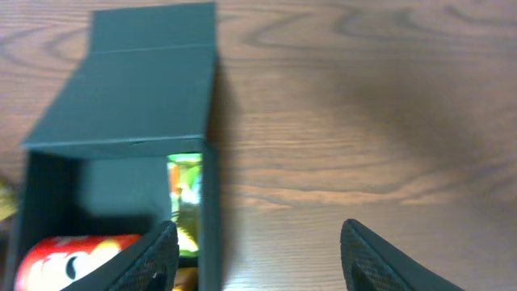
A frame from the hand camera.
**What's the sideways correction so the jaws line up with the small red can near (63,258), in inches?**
7.9 in left

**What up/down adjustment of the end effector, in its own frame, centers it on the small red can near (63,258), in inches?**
5.8 in down

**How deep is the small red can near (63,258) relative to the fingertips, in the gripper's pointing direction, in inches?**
Approx. 4.8 in

